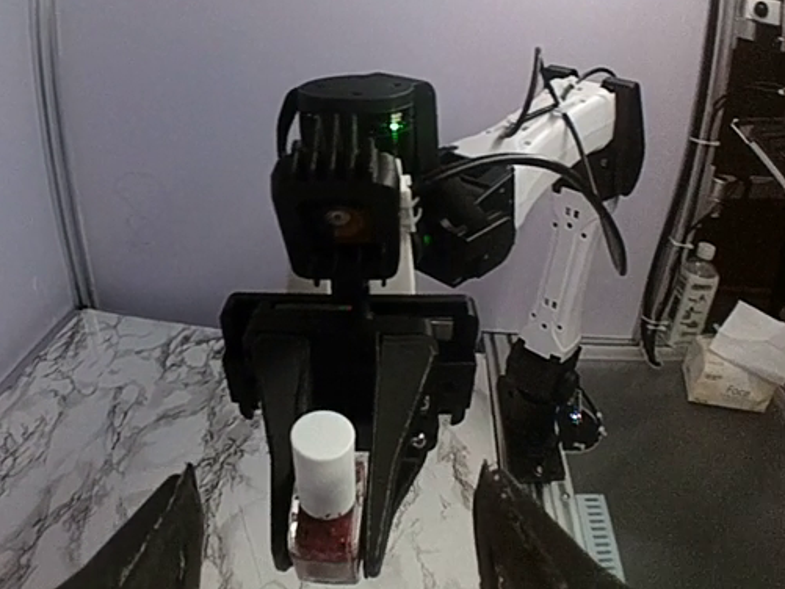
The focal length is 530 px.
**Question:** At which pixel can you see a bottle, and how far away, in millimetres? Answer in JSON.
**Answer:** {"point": [326, 513], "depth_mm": 133}

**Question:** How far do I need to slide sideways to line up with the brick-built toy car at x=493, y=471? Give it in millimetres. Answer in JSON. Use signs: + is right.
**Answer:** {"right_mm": null}

